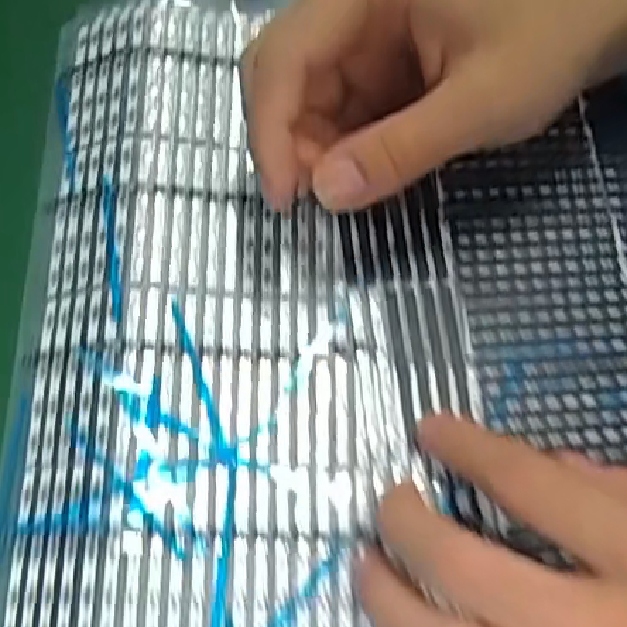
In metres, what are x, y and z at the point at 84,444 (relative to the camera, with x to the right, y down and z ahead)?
(-0.075, 0.043, 0.257)

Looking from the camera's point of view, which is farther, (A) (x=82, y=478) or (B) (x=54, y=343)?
(B) (x=54, y=343)

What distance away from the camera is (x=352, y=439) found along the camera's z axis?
268 millimetres

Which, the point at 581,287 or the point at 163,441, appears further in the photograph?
the point at 581,287

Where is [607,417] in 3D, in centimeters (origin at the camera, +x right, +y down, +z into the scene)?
(10.0, 3.7, 27.8)

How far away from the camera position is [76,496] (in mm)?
248

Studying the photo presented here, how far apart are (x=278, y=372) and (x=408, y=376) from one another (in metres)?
0.045

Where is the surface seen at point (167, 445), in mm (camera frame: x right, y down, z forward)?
(-48, 43, 257)

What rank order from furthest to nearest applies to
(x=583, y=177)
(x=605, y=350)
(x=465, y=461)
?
(x=583, y=177), (x=605, y=350), (x=465, y=461)

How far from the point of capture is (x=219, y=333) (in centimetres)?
28.2

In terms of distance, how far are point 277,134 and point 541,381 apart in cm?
12.1

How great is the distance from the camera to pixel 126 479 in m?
0.250

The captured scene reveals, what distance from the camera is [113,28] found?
0.340 metres

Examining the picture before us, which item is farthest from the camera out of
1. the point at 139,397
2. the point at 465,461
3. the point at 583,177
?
the point at 583,177

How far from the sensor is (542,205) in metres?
0.314

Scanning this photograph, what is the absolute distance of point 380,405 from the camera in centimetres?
27.5

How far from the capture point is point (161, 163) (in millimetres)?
307

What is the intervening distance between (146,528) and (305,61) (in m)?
0.154

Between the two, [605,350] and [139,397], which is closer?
[139,397]

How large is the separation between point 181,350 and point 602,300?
151mm

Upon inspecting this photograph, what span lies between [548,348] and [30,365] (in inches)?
7.16

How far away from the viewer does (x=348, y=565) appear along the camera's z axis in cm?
25.0

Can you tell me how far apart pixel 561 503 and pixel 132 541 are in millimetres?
128
